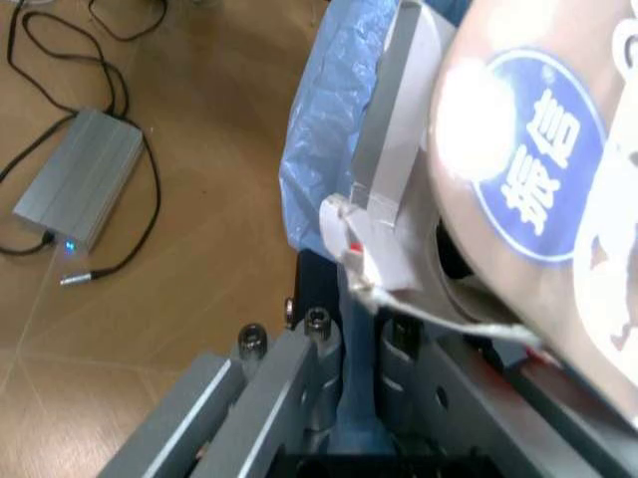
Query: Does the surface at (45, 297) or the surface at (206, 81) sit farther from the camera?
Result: the surface at (206, 81)
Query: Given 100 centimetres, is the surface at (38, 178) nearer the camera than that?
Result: yes
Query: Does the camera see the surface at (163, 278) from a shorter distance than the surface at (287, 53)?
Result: yes
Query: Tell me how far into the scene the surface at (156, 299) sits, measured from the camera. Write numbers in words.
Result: sixty-nine centimetres
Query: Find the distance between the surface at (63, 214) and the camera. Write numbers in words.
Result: sixty-five centimetres
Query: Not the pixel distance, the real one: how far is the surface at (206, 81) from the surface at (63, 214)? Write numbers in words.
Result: forty-nine centimetres
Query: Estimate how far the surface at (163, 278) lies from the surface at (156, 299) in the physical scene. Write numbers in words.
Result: four centimetres
